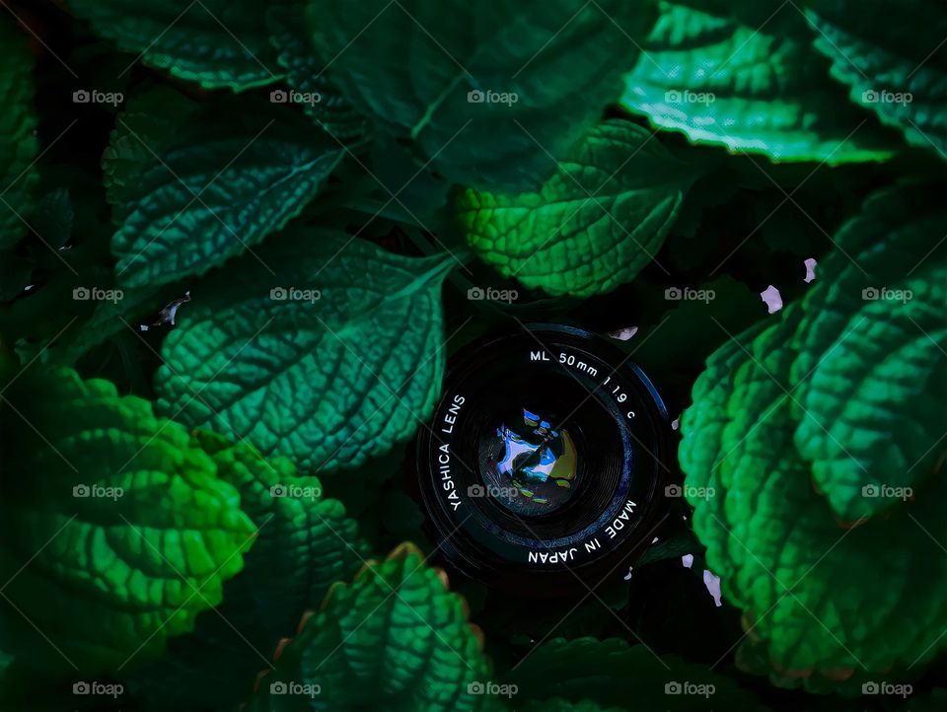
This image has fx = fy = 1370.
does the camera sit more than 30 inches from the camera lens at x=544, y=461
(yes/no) No
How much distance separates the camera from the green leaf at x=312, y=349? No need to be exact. 11 inches
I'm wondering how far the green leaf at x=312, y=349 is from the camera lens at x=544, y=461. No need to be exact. 3 inches
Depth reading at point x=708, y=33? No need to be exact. 10 inches
